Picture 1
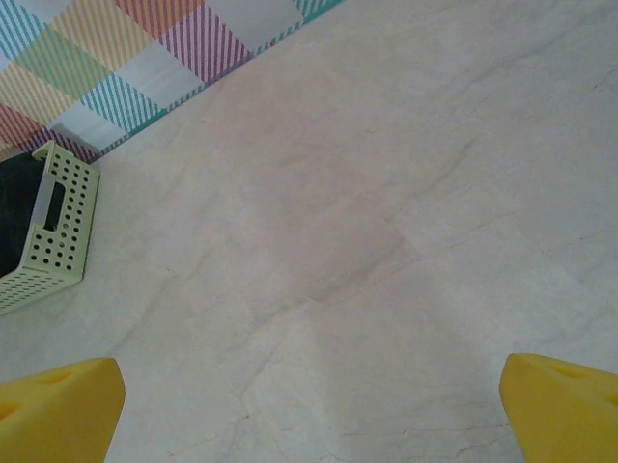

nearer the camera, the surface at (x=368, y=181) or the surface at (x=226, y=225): the surface at (x=368, y=181)
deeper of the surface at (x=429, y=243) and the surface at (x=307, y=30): the surface at (x=307, y=30)
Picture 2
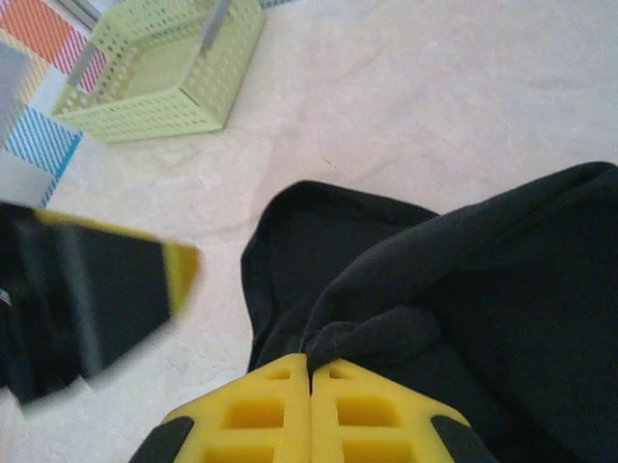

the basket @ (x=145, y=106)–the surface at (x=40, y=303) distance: 15.0 in
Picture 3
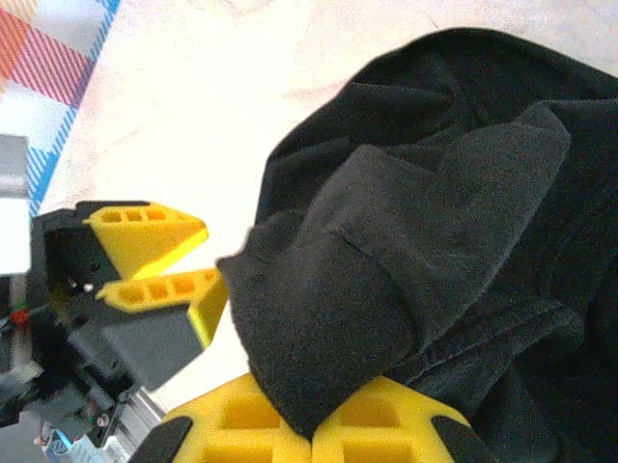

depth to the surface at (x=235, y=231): 15.4 in
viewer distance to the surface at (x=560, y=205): 9.2 in
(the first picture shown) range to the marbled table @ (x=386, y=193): 12.8 in
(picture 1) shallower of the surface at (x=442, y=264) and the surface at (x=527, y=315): the surface at (x=527, y=315)
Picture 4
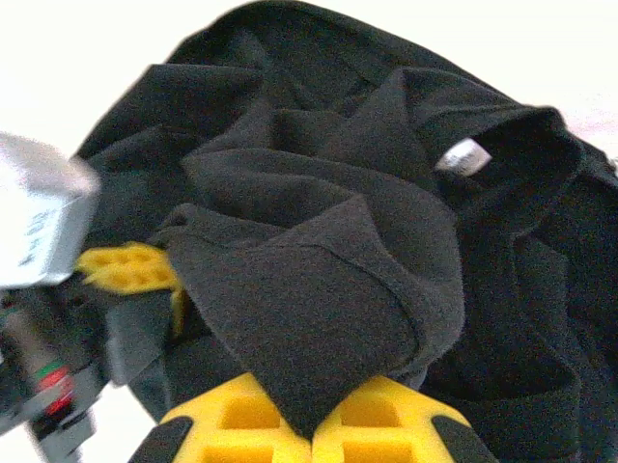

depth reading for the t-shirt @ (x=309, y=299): 3.1 in
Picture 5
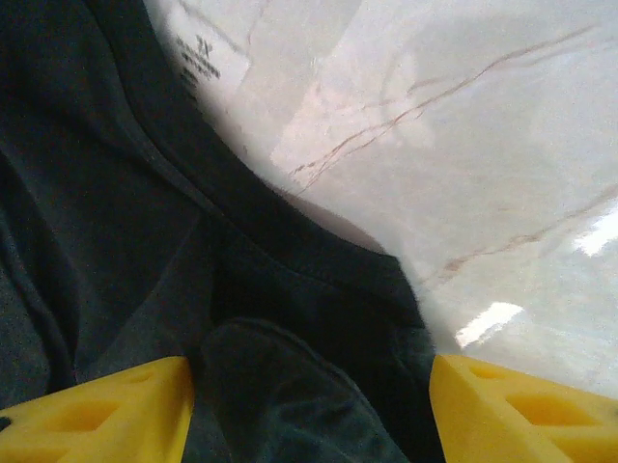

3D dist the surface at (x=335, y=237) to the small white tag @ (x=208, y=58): 2.6 in
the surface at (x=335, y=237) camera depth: 4.6 in
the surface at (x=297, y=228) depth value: 4.7 in
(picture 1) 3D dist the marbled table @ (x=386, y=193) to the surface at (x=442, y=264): 3.1 in
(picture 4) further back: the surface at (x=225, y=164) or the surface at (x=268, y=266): the surface at (x=225, y=164)
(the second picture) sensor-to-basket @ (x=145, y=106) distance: 17.7 in
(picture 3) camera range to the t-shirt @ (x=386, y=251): 3.4 in
